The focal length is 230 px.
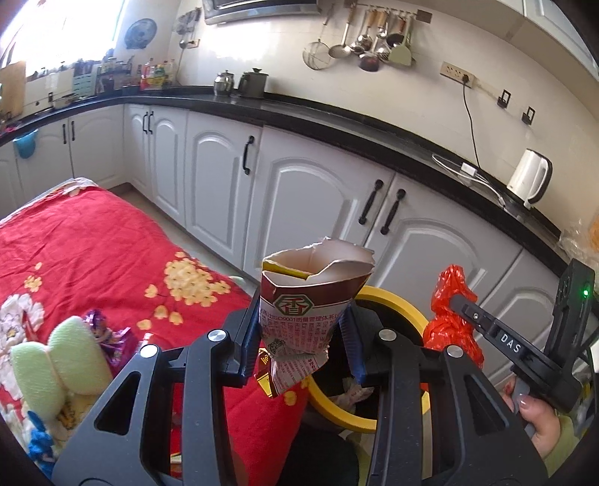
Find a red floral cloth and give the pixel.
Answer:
(94, 254)

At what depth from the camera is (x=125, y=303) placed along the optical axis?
0.213 m

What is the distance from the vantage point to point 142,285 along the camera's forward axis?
0.241 metres

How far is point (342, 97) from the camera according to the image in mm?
946

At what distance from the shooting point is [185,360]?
0.066 meters

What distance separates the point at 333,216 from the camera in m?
0.617

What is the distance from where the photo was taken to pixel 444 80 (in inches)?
26.17

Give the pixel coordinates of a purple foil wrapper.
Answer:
(109,337)

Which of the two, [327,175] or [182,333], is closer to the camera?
[182,333]

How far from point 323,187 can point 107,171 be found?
4.873 ft

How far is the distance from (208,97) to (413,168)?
2.749 feet

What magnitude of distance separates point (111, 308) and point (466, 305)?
0.391 meters

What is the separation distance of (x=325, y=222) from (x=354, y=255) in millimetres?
555

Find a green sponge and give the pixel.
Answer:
(71, 355)

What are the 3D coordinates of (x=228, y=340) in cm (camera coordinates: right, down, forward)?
(-2.5, 3.7, 7.4)

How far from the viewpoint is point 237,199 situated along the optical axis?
0.778m

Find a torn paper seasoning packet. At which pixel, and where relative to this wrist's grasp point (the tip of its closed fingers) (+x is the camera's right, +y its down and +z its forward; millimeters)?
(307,295), offset (3, -14, -49)

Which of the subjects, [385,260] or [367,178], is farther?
[385,260]

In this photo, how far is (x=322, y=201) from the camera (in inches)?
24.22

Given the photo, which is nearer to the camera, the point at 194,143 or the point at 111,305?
the point at 111,305

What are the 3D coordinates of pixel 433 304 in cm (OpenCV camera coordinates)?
(13.9, 6.9, 20.4)
